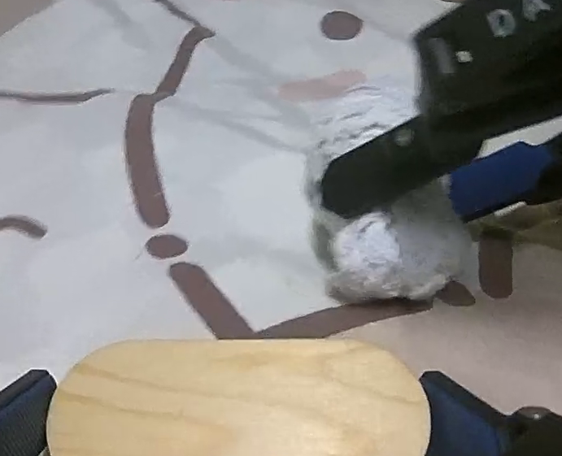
Operator: What depth would a depth sensor at the camera report for the spot at (509, 150) (centimeters)?
Robot: 18.7 cm
Operator: please estimate depth for the spot at (252, 440)
Measure in centimeters.
Robot: 11.9 cm
Operator: Can you see whether the spot at (471, 58) or the spot at (132, 212) is farther from the camera?
Robot: the spot at (132, 212)
Operator: Which object, the spot at (227, 136) or the spot at (251, 397), has more distance to the camera?
Robot: the spot at (227, 136)
Operator: The spot at (54, 132): less than 20 cm from camera?
Robot: nope
